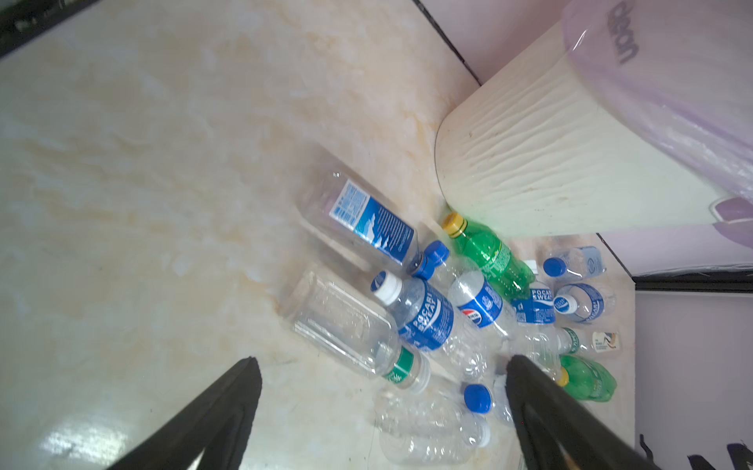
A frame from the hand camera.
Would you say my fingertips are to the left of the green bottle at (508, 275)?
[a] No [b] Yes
b

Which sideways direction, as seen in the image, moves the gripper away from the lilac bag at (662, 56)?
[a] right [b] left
b

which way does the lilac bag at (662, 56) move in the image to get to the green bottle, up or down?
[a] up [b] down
b

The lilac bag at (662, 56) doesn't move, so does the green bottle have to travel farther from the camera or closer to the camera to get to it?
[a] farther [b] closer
b

